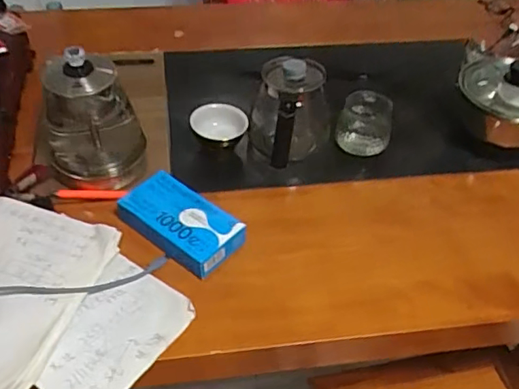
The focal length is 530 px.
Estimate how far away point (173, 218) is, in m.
0.685
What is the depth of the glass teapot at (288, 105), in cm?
78.8
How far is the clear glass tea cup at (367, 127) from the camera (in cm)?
84.5
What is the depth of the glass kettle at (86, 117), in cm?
72.0
